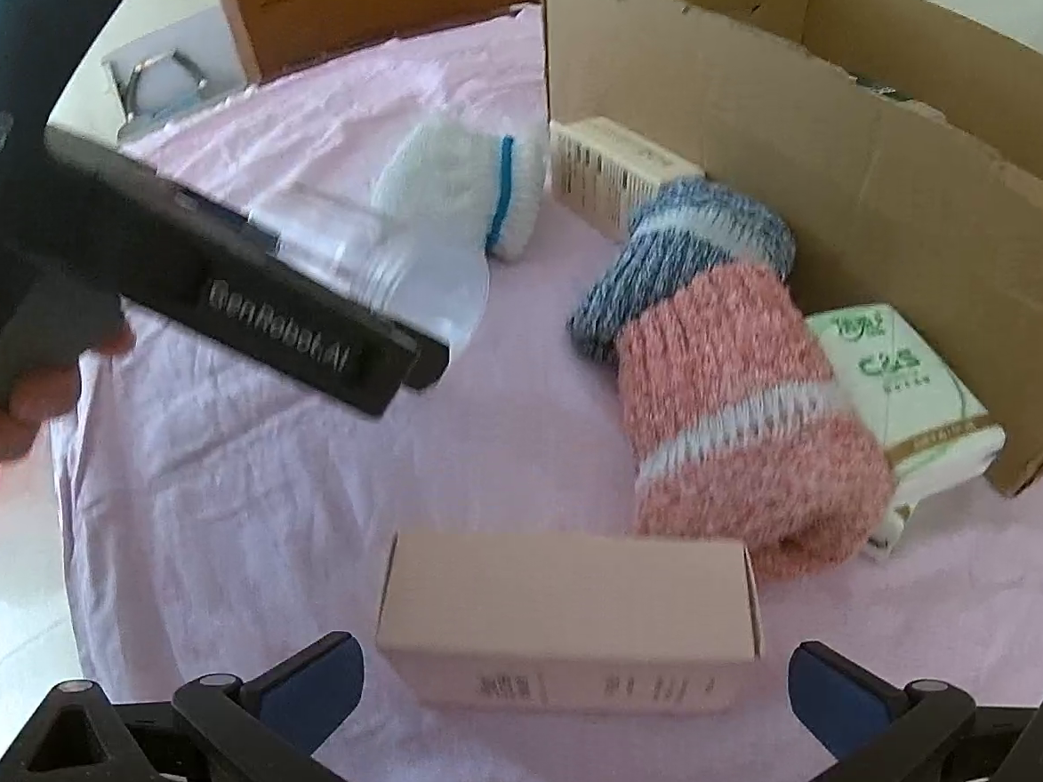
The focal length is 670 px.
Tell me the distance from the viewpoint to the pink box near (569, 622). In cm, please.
13.4 centimeters.
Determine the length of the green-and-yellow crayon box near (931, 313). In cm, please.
No green-and-yellow crayon box in view.
